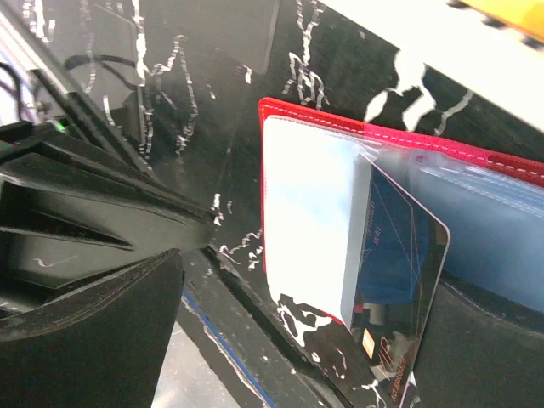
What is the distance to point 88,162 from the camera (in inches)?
6.41

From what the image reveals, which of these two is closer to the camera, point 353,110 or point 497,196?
point 497,196

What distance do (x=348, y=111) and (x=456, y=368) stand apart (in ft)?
0.318

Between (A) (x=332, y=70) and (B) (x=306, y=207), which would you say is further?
(B) (x=306, y=207)

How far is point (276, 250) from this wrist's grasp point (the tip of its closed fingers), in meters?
0.044

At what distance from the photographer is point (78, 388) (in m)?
0.078

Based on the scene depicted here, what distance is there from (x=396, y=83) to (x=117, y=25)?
0.675ft

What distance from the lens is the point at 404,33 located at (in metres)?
0.118

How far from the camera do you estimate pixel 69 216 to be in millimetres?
152

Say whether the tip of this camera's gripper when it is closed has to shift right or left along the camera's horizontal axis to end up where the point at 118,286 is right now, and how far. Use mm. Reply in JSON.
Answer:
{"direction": "left", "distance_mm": 48}

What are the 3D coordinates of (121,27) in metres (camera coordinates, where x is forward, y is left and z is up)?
(0.247, 0.099, 0.116)

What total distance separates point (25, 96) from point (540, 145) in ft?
1.564

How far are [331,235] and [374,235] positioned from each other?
2.8cm

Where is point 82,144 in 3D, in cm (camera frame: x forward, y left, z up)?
(17.6, 8.8, 2.7)

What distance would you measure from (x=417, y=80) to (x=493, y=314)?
0.079 m

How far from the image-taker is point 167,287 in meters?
0.129

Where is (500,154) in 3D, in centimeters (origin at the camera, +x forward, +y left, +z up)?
(10.9, -7.0, 1.5)

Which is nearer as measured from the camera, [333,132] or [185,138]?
[333,132]

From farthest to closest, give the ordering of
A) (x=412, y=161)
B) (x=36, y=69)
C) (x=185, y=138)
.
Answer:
(x=36, y=69) → (x=185, y=138) → (x=412, y=161)

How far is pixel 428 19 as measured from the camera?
111 millimetres

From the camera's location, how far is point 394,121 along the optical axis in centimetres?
13.2

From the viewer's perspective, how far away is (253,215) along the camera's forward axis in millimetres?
216

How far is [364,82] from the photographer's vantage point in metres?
0.135

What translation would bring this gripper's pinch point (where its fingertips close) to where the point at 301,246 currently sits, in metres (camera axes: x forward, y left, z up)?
(0.030, -0.008, 0.000)

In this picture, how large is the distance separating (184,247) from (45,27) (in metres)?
0.305

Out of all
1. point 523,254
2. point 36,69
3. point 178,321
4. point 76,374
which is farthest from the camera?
point 36,69

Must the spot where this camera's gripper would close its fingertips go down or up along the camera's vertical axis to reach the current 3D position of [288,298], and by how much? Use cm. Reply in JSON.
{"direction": "down", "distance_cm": 3.6}
